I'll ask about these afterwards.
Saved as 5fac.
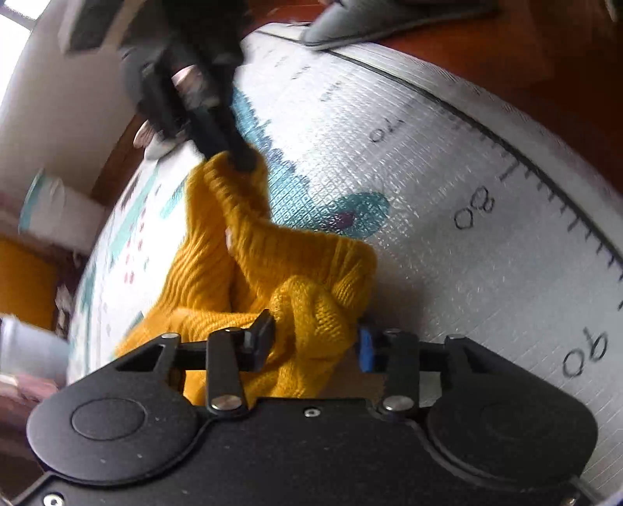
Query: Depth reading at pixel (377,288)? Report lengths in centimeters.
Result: 14.4 cm or so.
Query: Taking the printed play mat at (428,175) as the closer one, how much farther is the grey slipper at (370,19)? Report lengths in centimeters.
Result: 7.1 cm.
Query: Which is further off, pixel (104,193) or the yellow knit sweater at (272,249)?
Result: pixel (104,193)
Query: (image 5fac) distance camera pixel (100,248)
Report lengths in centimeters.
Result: Approximately 92.0 cm.
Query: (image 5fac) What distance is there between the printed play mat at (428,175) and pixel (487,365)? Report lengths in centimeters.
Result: That's roughly 11.0 cm.
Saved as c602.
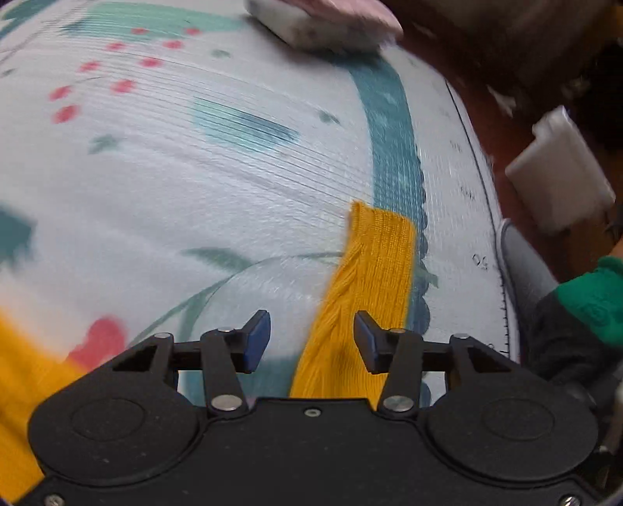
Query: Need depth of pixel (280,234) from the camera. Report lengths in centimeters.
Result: Around 19.2 cm.
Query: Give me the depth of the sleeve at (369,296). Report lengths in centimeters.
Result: Roughly 19.9 cm from the viewpoint.
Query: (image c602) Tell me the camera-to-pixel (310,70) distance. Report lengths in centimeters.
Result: The camera is 30.0 cm from pixel (310,70).
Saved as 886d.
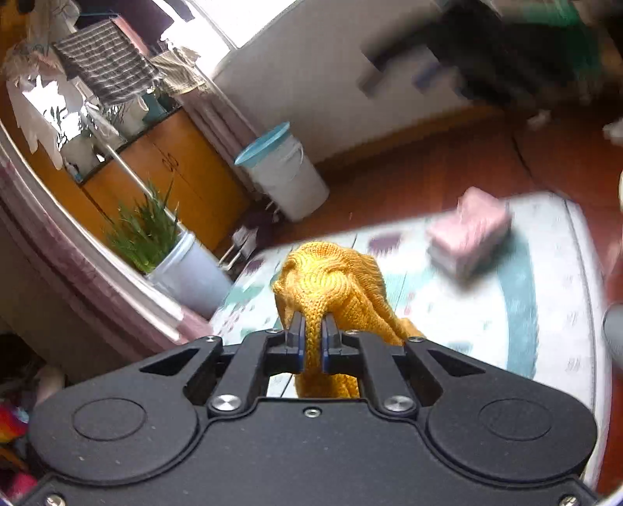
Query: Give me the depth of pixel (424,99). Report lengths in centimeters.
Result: The depth is 118.2 cm.
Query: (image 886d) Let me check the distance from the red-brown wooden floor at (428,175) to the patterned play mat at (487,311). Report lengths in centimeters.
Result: Just about 75.7 cm.
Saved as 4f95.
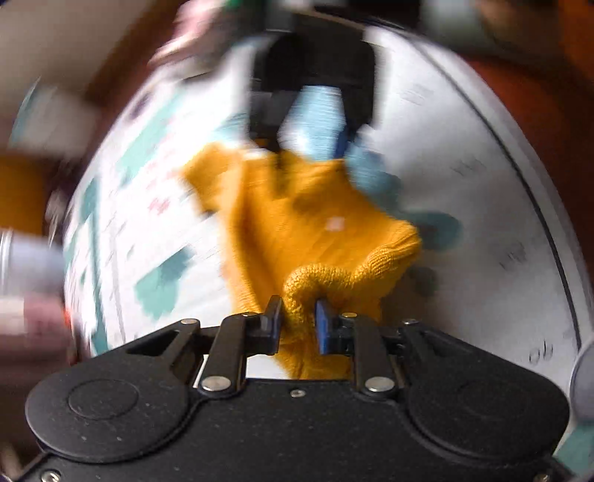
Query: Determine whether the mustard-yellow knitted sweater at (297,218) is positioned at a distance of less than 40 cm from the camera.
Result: Yes.
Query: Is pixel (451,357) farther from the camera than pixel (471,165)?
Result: No.
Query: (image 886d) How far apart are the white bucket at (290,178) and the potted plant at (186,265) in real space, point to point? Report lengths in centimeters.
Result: Straight line: 64.7 cm.
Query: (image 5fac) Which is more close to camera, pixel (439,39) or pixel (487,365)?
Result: Going with pixel (487,365).
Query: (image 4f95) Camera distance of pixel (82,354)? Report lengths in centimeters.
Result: It's 71.1 cm away.
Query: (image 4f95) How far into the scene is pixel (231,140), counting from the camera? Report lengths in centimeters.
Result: It's 41.9 cm away.
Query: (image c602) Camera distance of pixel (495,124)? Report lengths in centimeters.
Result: Its depth is about 51.8 cm.
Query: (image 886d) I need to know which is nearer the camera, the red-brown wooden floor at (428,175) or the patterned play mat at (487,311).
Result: It's the patterned play mat.
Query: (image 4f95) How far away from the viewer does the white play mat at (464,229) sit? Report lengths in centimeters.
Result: It's roughly 21.6 cm from the lens.
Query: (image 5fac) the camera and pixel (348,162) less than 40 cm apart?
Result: Yes.
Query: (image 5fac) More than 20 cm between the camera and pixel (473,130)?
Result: No.
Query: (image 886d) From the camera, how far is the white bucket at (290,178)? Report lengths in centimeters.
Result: 140.9 cm, roughly.
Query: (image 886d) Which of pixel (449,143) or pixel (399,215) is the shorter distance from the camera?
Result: Pixel (399,215).
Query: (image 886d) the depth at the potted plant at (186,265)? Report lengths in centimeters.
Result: The potted plant at (186,265) sits about 123.6 cm away.
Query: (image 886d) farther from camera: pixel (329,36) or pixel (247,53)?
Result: Pixel (247,53) is further away.
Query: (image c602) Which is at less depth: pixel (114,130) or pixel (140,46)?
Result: Should be pixel (114,130).
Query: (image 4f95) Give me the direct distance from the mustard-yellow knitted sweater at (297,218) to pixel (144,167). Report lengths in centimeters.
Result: Estimated: 57.0 cm.
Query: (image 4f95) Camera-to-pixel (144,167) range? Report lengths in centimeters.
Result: The depth is 57.3 cm.
